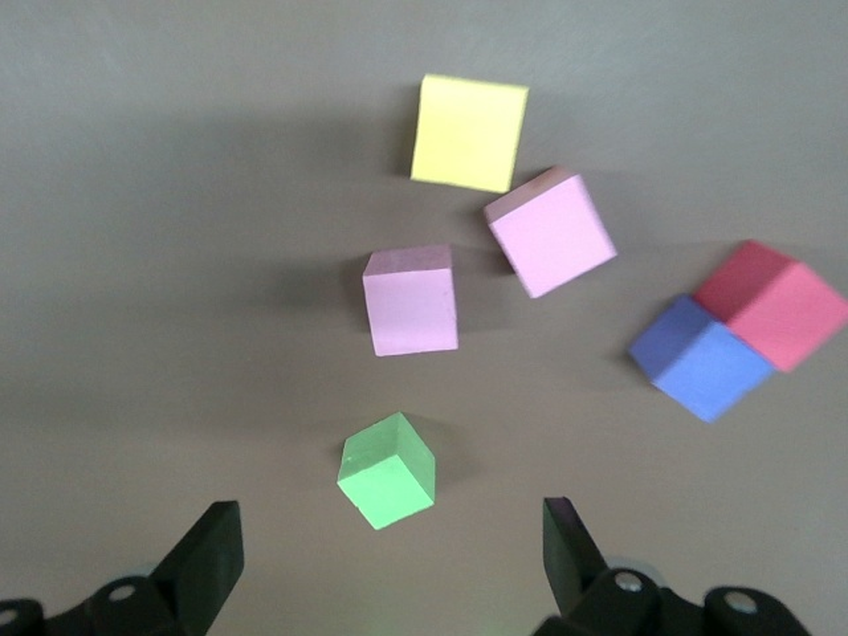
**Question:** Quick check: is the yellow block at x=469, y=119 left or right of the hand in the frame? Return JSON.
**Answer:** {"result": "right"}

**Question:** left or right: which way does the green block at x=387, y=476 go to reach the pink block at x=546, y=225? Return JSON.
**Answer:** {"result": "right"}

**Question:** vertically in the picture, does the yellow block at x=469, y=119 go down or up to reach the pale purple block at x=407, y=284? Return JSON.
**Answer:** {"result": "down"}

